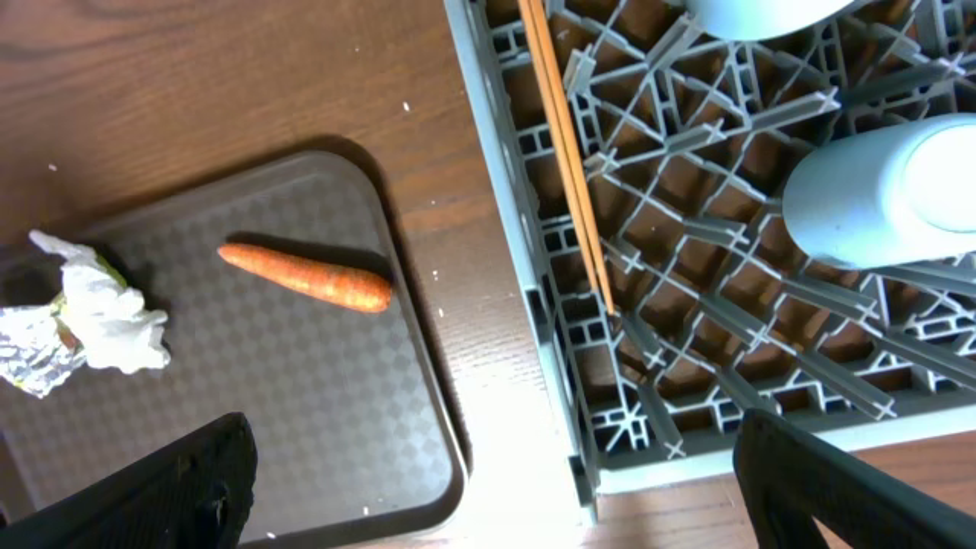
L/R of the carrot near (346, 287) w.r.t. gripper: left
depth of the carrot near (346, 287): 34.9 cm
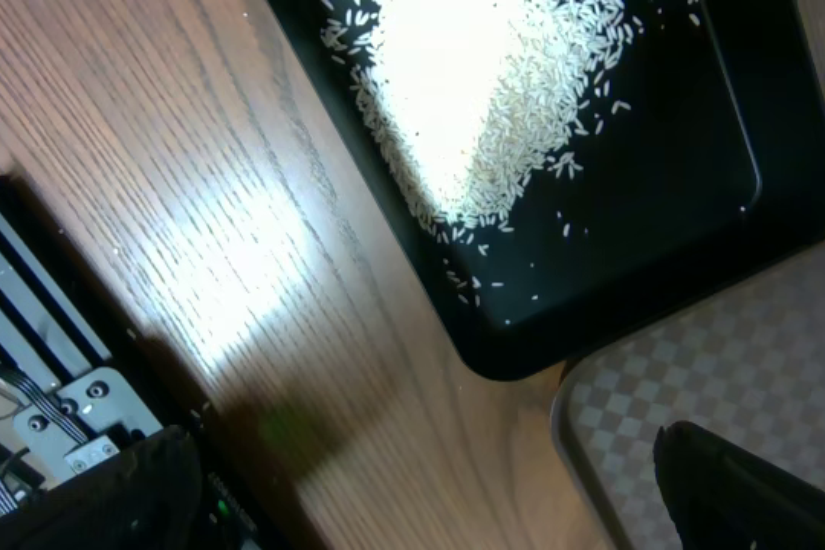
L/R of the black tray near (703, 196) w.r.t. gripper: right
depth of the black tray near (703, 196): 25.3 cm
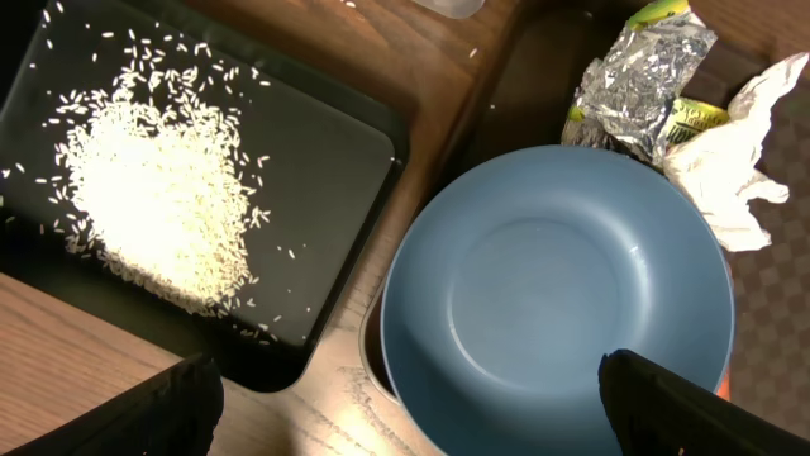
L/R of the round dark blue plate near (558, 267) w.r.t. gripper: right
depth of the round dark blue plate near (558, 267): 27.7 cm
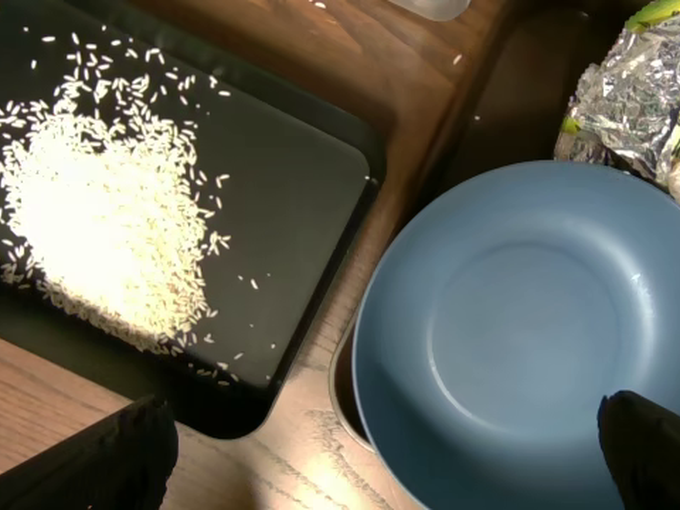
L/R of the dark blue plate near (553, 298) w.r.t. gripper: right
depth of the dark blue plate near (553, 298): 27.7 cm
